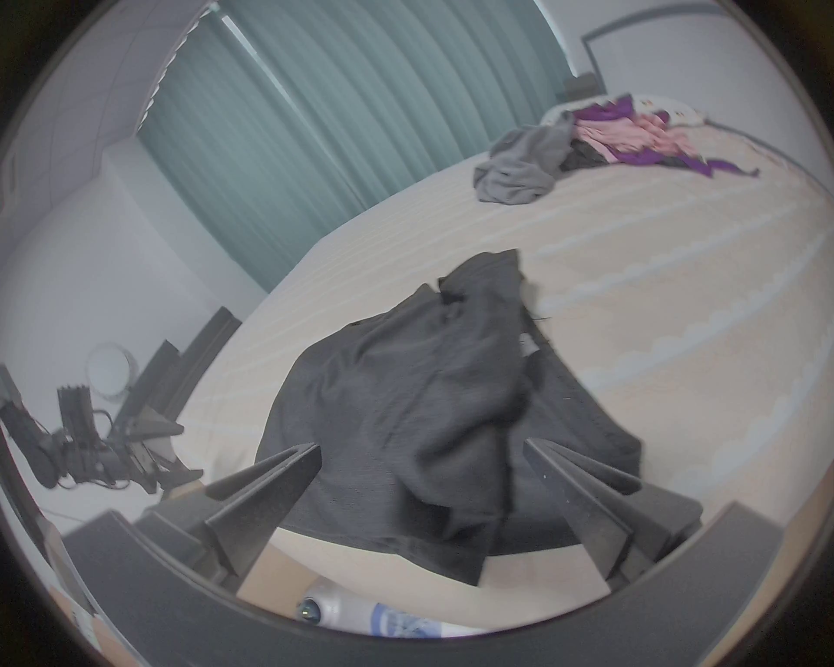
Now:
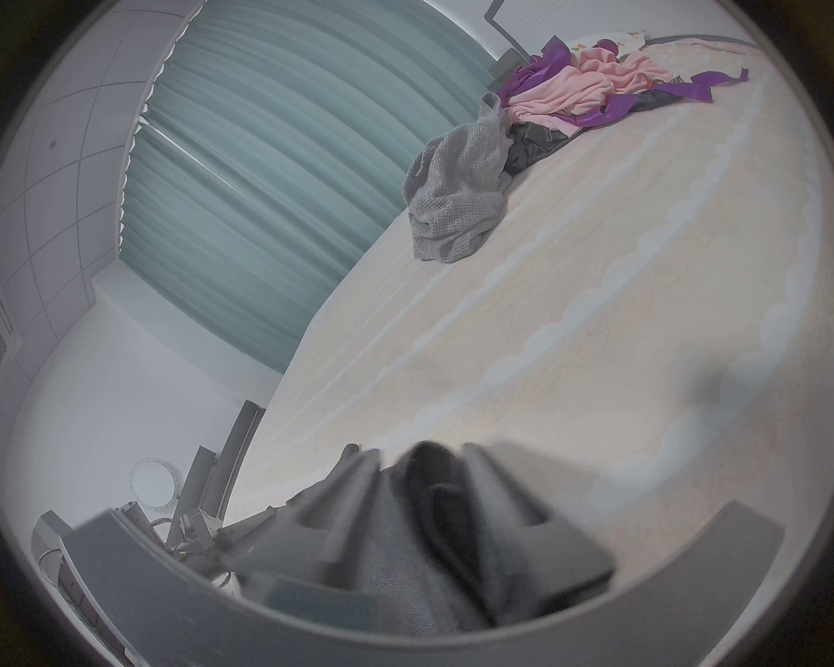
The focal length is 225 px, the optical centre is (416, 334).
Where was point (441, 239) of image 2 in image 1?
[511, 187]
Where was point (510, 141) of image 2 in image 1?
[571, 148]
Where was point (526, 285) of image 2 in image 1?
[563, 220]
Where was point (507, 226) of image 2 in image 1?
[554, 195]
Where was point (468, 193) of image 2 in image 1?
[537, 167]
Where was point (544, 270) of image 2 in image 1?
[574, 216]
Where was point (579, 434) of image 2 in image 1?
[588, 264]
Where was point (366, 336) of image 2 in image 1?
[422, 239]
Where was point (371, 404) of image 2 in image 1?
[441, 267]
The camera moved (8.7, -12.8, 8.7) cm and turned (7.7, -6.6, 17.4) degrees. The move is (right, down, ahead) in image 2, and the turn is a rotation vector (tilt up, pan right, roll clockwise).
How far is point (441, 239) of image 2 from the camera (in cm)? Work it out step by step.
Same point in image 1: (511, 187)
Lens distortion: too large to triangulate
Depth ~ 22.4 cm
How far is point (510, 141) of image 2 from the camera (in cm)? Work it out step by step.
Same point in image 1: (571, 148)
Lens distortion: too large to triangulate
Depth ~ 21.6 cm
